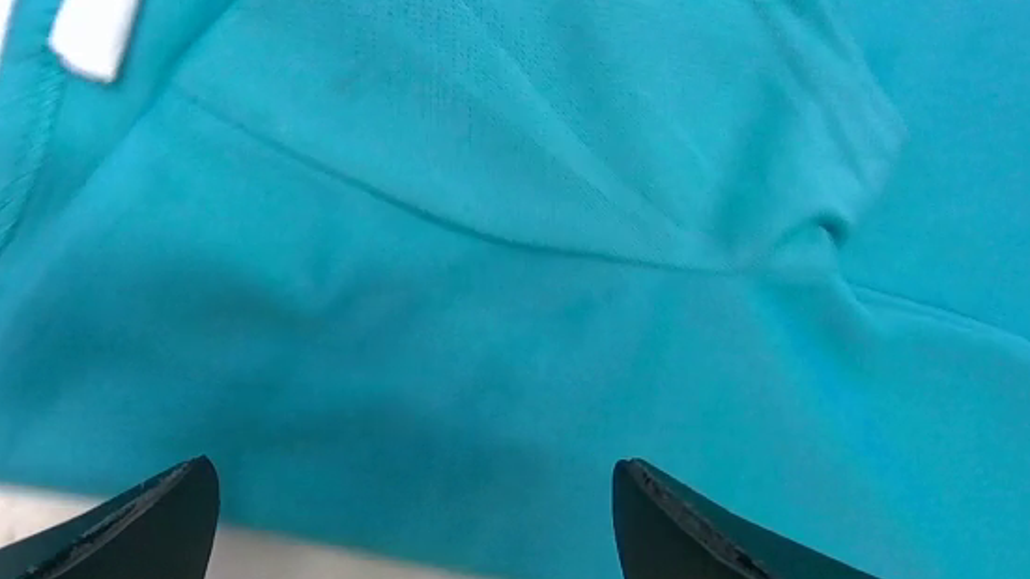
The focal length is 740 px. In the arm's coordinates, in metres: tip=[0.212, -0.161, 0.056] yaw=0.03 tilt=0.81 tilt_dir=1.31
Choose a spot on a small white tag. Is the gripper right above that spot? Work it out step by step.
Small white tag: pixel (94, 21)
Spot straight below the gripper: (380, 438)
Error right in the picture ≈ -0.063 m
Error up in the picture ≈ 0.095 m
Picture right, in the arm's axes = (cos(yaw), sin(yaw)) = (cos(0.03), sin(0.03)) = (1.000, 0.030)
Picture up, in the arm's axes = (-sin(yaw), cos(yaw)) = (-0.030, 1.000)
Move = error right × picture right + error up × picture up = -0.063 × (1.000, 0.030) + 0.095 × (-0.030, 1.000) = (-0.066, 0.093) m
Goal = tip + move = (0.212, -0.161) + (-0.066, 0.093) = (0.146, -0.068) m
Distance to move = √((-0.066)² + 0.093²) = 0.114 m
Lined up (within 0.02 m)? 0.114 ≥ 0.02, so no
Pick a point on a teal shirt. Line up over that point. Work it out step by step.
Teal shirt: pixel (421, 230)
Spot straight below the gripper: (380, 438)
Error right in the picture ≈ 0.010 m
Error up in the picture ≈ 0.052 m
Picture right, in the arm's axes = (cos(yaw), sin(yaw)) = (cos(0.03), sin(0.03)) = (1.000, 0.030)
Picture up, in the arm's axes = (-sin(yaw), cos(yaw)) = (-0.030, 1.000)
Move = error right × picture right + error up × picture up = 0.010 × (1.000, 0.030) + 0.052 × (-0.030, 1.000) = (0.008, 0.052) m
Goal = tip + move = (0.212, -0.161) + (0.008, 0.052) = (0.220, -0.109) m
Distance to move = √(0.008² + 0.052²) = 0.053 m
Lined up already (within 0.02 m)? 0.053 ≥ 0.02, so no
